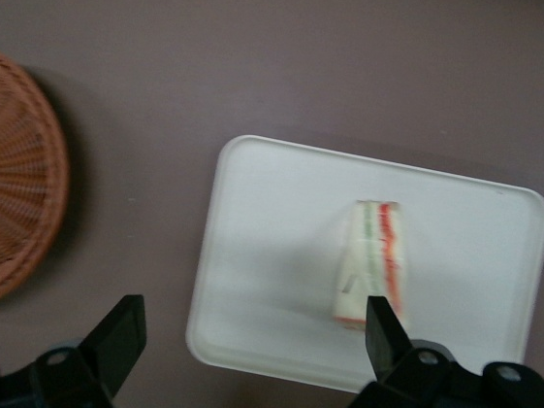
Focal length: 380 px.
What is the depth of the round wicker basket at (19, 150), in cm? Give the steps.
True size ≈ 21.9 cm
Edges: (21, 69), (21, 283)
Size in pixels = 283 − 69 = 214 px
Depth = focal length × true size / size in pixels = 380 × 21.9 / 214 = 38.9 cm
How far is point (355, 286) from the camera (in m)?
0.43
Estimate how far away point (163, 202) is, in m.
0.44
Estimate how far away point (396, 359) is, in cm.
11.1
